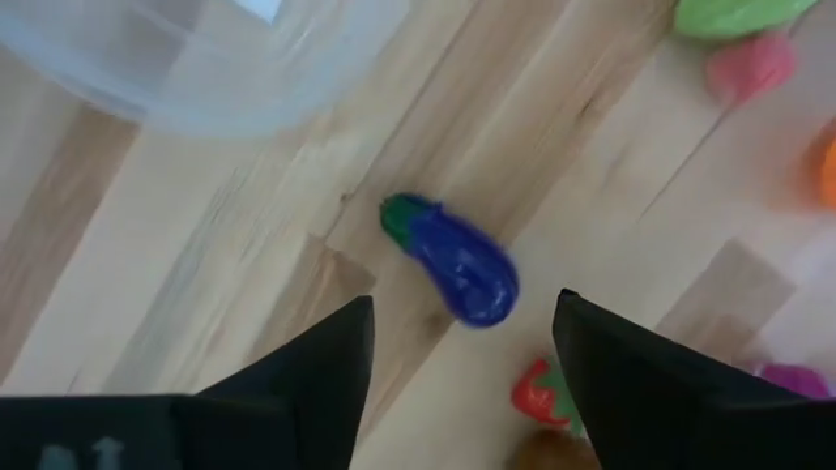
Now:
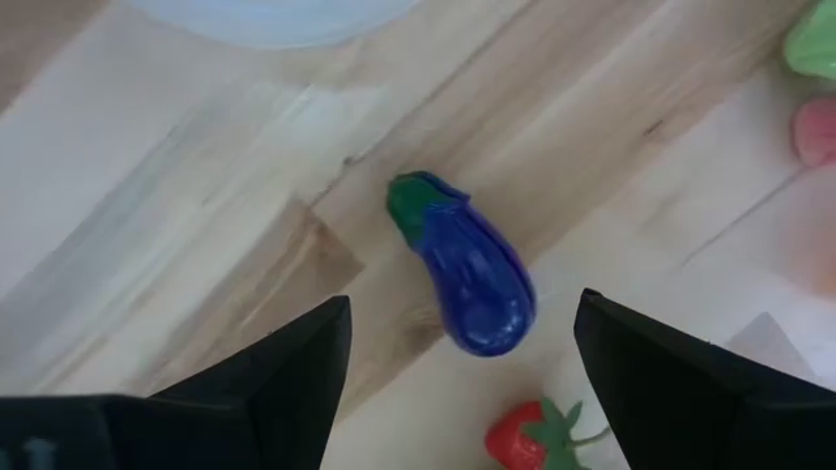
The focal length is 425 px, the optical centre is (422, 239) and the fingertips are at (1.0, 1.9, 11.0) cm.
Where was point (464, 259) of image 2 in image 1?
[451, 255]
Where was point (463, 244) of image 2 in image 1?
[447, 244]
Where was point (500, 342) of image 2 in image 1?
[495, 313]
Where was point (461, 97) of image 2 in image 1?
[422, 122]
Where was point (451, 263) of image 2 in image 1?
[441, 260]
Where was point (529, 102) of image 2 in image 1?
[478, 111]
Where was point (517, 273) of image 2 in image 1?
[497, 258]
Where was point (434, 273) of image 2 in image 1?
[430, 271]
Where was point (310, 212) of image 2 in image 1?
[324, 244]
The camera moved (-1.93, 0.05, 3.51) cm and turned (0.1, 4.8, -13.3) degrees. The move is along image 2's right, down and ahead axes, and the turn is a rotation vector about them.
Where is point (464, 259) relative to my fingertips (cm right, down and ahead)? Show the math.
Same point in image 1: (451, 255)
Lens distortion: small
With the camera's turn undone = (451, 255) rotated by (-0.1, -4.8, 13.3) degrees = (411, 258)
Parallax in x = 411 - 464 = -53 px
Pixels from centre = 411 - 422 = -11 px
Depth = (focal length * move right - pixels from centre * move ahead) / parallax = (425 * (-1.93) - (-11) * 3.51) / (-53) = (-820.25 - (-38.61)) / (-53) = -781.64 / (-53) = 14.7 cm
Right of the camera = (x - centre x) * depth / focal length = (464 - 422) * 14.7 / 425 = 1.5 cm
Down from the camera = (y - centre y) * depth / focal length = (259 - 239) * 14.7 / 425 = 0.7 cm
Offset = (right, down, depth) - fingertips = (1.5, 0.7, 14.7) - (1.0, 1.9, 11.0) = (0.5, -1.2, 3.7) cm
Is that point where the fingertips would close? no
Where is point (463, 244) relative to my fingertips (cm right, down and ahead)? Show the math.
Same point in image 1: (447, 244)
Lens distortion: small
With the camera's turn undone = (447, 244) rotated by (-0.1, -4.8, 13.3) degrees = (410, 246)
Parallax in x = 410 - 463 = -53 px
Pixels from centre = 410 - 422 = -12 px
Depth = (focal length * move right - pixels from centre * move ahead) / parallax = (425 * (-1.93) - (-12) * 3.51) / (-53) = (-820.25 - (-42.12)) / (-53) = -778.13 / (-53) = 14.7 cm
Right of the camera = (x - centre x) * depth / focal length = (463 - 422) * 14.7 / 425 = 1.4 cm
Down from the camera = (y - centre y) * depth / focal length = (244 - 239) * 14.7 / 425 = 0.2 cm
Offset = (right, down, depth) - fingertips = (1.4, 0.2, 14.7) - (1.0, 1.9, 11.0) = (0.4, -1.7, 3.7) cm
Is that point where the fingertips would close? no
